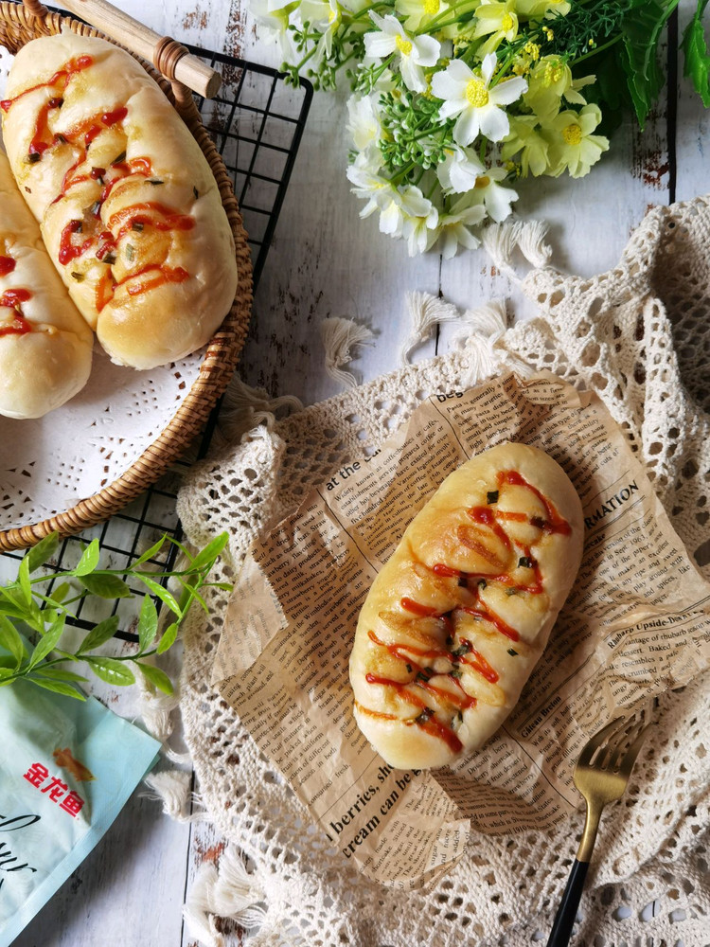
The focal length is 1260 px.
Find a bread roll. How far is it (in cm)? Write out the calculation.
Location: (464, 606)
Opposite edges: (390, 762), (541, 453)
Span in the image = √((541 - 390)² + (762 - 453)²) = 344 px
Physical span ≈ 13.8 cm
Distance = focal length · physical span / span in the image = 1260 · 13.8 / 344 = 50.5 cm
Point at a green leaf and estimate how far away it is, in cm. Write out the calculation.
Location: (47, 640)
Opposite edges: (29, 669), (64, 615)
Span in the image = √((64 - 29)² + (669 - 615)²) = 64 px
Physical span ≈ 2.5 cm
Distance = focal length · physical span / span in the image = 1260 · 2.5 / 64 = 49.2 cm
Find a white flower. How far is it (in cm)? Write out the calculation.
Location: (475, 99)
Opposite edges: (437, 72), (508, 124)
Span in the image = √((508 - 437)² + (124 - 72)²) = 88 px
Physical span ≈ 3.4 cm
Distance = focal length · physical span / span in the image = 1260 · 3.4 / 88 = 48.7 cm
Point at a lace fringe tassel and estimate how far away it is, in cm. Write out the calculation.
Location: (250, 409)
Opposite edges: (220, 417), (296, 398)
Span in the image = √((296 - 220)² + (417 - 398)²) = 78 px
Physical span ≈ 3.4 cm
Distance = focal length · physical span / span in the image = 1260 · 3.4 / 78 = 54.9 cm
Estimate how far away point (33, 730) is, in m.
0.532
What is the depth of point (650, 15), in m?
0.506
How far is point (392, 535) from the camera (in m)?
0.532
